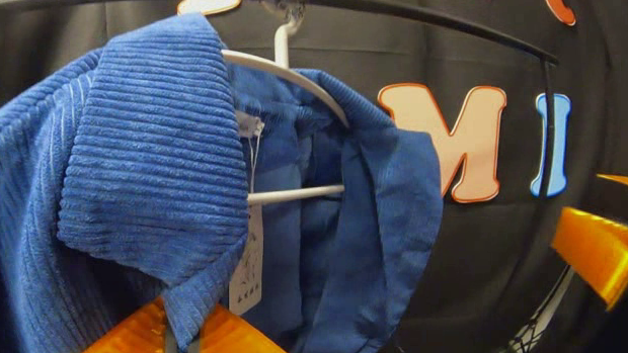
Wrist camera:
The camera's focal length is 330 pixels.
**Question:** What's the z-distance of the blue corduroy garment located at x=143, y=184 from the camera, in millimetres? Number only.
**Answer:** 86

**Question:** What's the z-distance of the surface at x=297, y=228 from the camera, in millimetres? Number only.
**Answer:** 280

**Question:** What's the z-distance of the surface at x=98, y=215 from the camera, in millimetres? Number only.
**Answer:** 81

